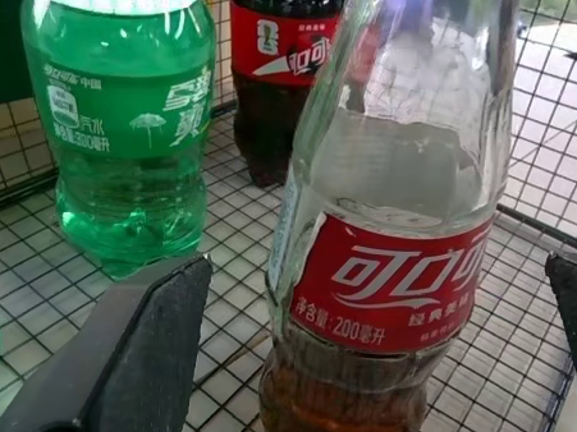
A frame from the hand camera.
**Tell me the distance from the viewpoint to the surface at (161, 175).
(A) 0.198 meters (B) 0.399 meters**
(A)

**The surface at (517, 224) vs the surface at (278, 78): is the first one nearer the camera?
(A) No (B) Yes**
(A)

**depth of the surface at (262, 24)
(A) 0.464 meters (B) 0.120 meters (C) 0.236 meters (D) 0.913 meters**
(C)

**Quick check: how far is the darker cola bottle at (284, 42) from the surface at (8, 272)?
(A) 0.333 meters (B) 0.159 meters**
(B)

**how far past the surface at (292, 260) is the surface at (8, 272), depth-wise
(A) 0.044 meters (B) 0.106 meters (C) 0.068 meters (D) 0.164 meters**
(B)

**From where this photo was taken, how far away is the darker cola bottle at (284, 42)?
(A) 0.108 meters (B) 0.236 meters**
(B)

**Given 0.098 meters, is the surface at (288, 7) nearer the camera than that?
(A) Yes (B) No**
(B)

